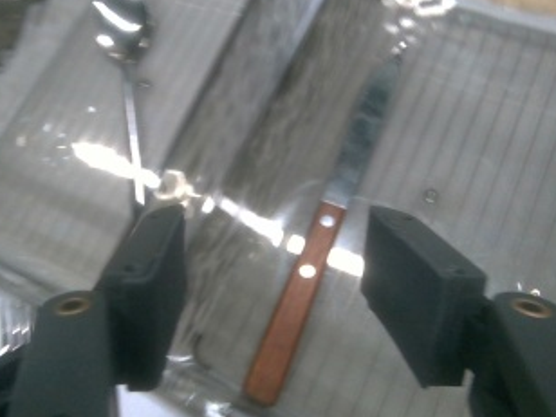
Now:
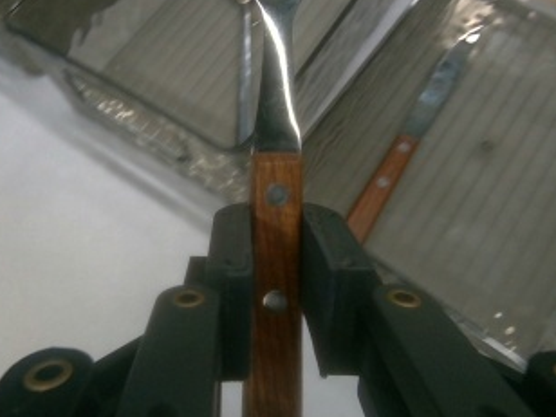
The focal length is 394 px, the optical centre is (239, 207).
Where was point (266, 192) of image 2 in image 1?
moved
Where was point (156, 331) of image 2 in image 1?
on the gripper
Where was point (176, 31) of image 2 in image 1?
[55, 110]
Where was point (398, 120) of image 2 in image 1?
[321, 177]
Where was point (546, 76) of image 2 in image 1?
[491, 89]
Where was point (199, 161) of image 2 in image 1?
hidden
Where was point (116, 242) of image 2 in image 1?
hidden
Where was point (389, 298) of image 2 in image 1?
on the gripper
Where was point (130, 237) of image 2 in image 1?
hidden
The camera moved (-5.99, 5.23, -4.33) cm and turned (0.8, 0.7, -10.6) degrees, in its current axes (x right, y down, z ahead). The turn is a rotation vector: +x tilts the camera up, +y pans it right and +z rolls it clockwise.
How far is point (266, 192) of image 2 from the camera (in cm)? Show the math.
Same point in image 1: it moved, so can't triangulate
Depth by eye ≈ 8.1 cm
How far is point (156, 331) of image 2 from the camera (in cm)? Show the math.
Same point in image 1: it moves with the camera, so can't triangulate
Depth by eye ≈ 5.9 cm
